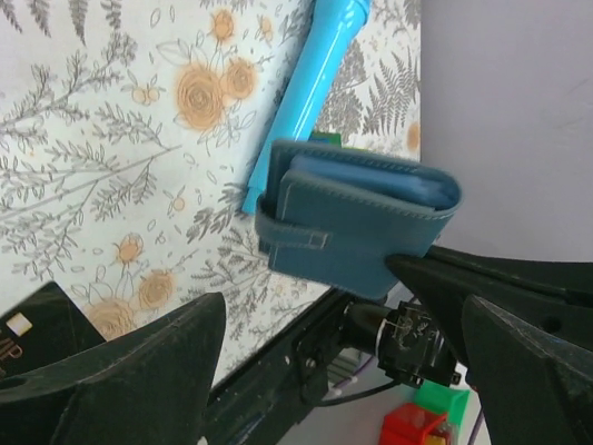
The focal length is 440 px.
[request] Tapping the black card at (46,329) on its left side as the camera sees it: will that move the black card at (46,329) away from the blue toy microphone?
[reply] No
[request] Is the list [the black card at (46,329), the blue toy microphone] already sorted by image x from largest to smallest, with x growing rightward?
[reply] No
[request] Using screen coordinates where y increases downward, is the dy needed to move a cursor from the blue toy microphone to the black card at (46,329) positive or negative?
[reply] Positive
